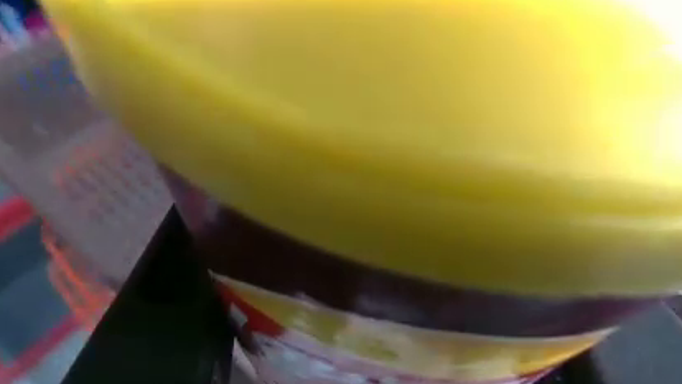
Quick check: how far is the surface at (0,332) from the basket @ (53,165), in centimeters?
That's roughly 65 cm.
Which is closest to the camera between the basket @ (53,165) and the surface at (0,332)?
I'd say the basket @ (53,165).
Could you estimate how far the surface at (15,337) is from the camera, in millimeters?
843 mm from the camera.
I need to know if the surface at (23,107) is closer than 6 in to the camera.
No
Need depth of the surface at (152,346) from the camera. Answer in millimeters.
I'd estimate 77 mm.
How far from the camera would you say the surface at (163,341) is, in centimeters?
Looks like 8 cm.
